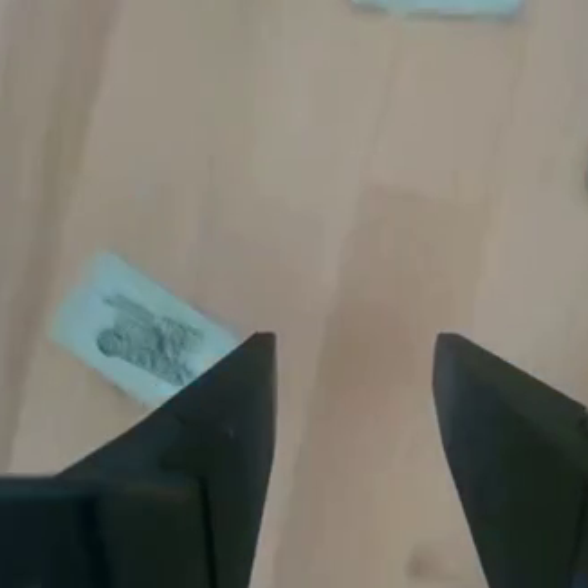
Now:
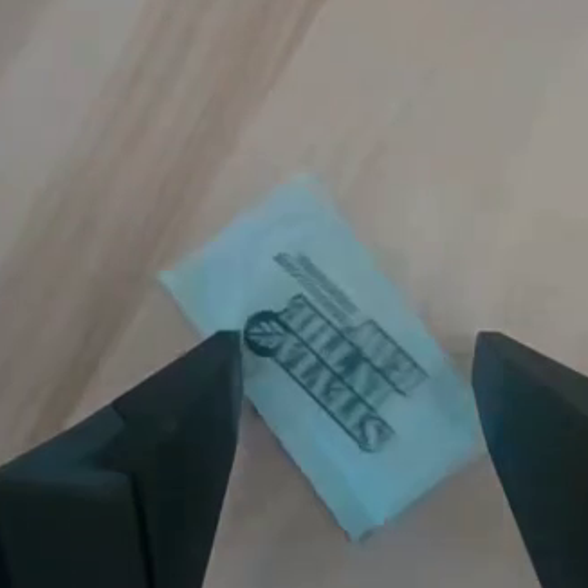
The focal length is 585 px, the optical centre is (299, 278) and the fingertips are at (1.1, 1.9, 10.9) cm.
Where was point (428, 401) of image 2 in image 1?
[209, 351]
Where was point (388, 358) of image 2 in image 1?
[180, 335]
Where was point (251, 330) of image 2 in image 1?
[101, 344]
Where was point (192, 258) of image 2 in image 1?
[57, 316]
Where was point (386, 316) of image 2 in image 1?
[171, 311]
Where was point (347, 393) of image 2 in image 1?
[165, 362]
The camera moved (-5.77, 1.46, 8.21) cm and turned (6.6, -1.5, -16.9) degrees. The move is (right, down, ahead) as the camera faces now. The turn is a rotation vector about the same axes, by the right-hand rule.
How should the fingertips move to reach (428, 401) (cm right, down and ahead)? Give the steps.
Same point in image 1: (209, 351)
Lens distortion: small
Without the rotation = (209, 351) rotated by (-6.6, 1.5, 16.9) degrees = (195, 391)
Shift in x = 195 - 428 = -233 px
Pixels from centre = 195 - 299 = -104 px
Depth = (focal length * move right - pixels from centre * move ahead) / shift = (585 * (-5.77) - (-104) * 8.21) / (-233) = (-3375.45 - (-853.84)) / (-233) = -2521.61 / (-233) = 10.8 cm
Right of the camera = (x - centre x) * depth / focal length = (428 - 299) * 10.8 / 585 = 2.4 cm
Down from the camera = (y - centre y) * depth / focal length = (401 - 278) * 10.8 / 585 = 2.3 cm
From the fingertips = (right, down, depth) - fingertips = (2.4, 2.3, 10.8) - (1.1, 1.9, 10.9) = (1.3, 0.4, -0.1) cm
If I closed now, would that point be between the fingertips? yes
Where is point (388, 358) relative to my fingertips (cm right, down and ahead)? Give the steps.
Same point in image 1: (180, 335)
Lens distortion: small
Without the rotation = (180, 335) rotated by (-6.6, 1.5, 16.9) degrees = (173, 367)
Shift in x = 173 - 388 = -215 px
Pixels from centre = 173 - 299 = -126 px
Depth = (focal length * move right - pixels from centre * move ahead) / shift = (585 * (-5.77) - (-126) * 8.21) / (-215) = (-3375.45 - (-1034.46)) / (-215) = -2340.99 / (-215) = 10.9 cm
Right of the camera = (x - centre x) * depth / focal length = (388 - 299) * 10.9 / 585 = 1.7 cm
Down from the camera = (y - centre y) * depth / focal length = (358 - 278) * 10.9 / 585 = 1.5 cm
From the fingertips = (right, down, depth) - fingertips = (1.7, 1.5, 10.9) - (1.1, 1.9, 10.9) = (0.6, -0.4, 0.0) cm
If I closed now, would that point be between the fingertips? yes
